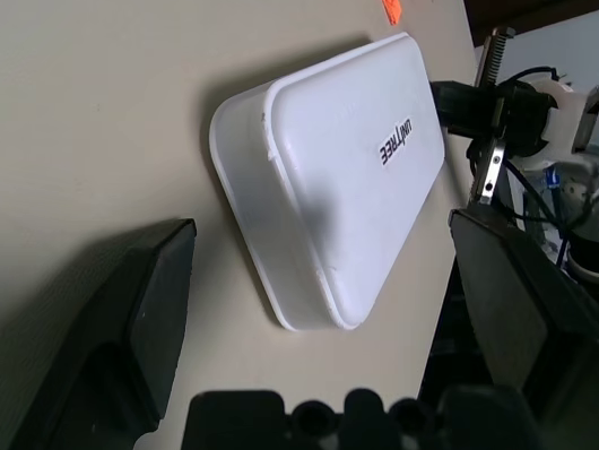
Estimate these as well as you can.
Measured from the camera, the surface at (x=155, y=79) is 13.2cm away.
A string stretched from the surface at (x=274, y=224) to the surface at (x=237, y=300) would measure 3.2cm.
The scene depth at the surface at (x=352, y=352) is 23.2cm.
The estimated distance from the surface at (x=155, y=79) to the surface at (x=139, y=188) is 3.4cm.
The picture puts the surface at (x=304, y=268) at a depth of 14.7cm.
